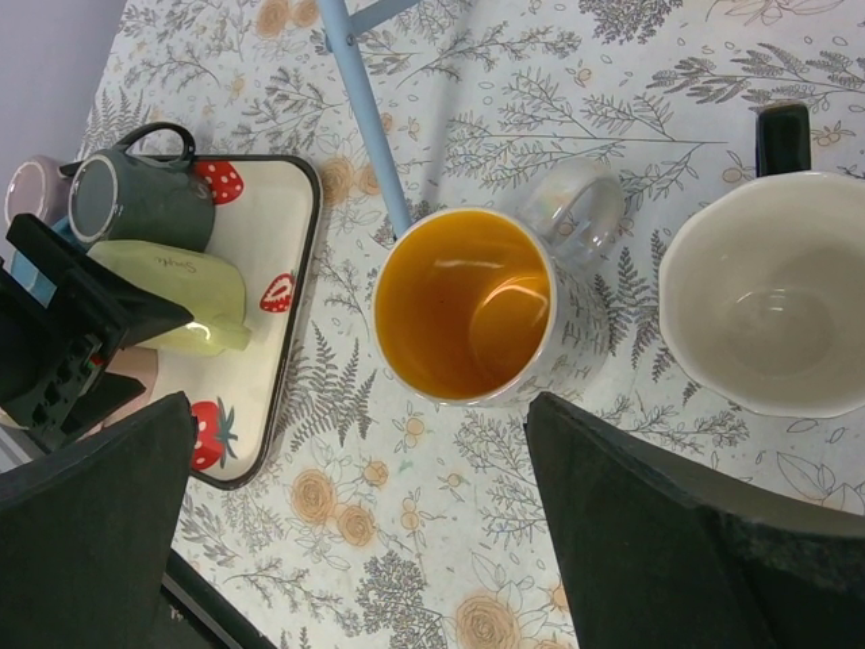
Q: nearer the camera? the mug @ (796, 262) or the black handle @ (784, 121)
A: the black handle
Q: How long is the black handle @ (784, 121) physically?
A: 2.5 cm
